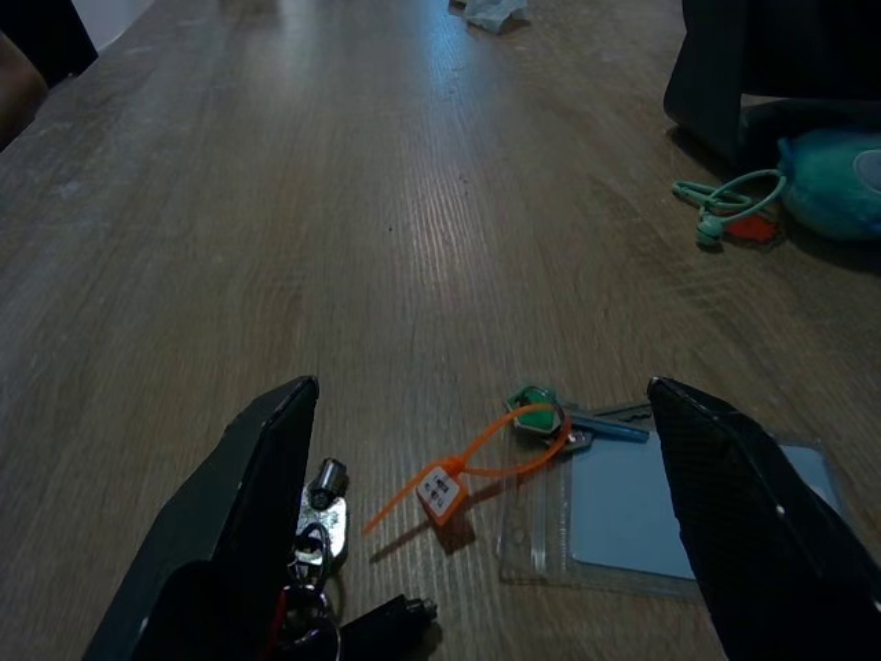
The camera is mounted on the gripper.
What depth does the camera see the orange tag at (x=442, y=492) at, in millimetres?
190 millimetres
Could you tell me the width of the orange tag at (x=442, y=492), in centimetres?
1.5 centimetres
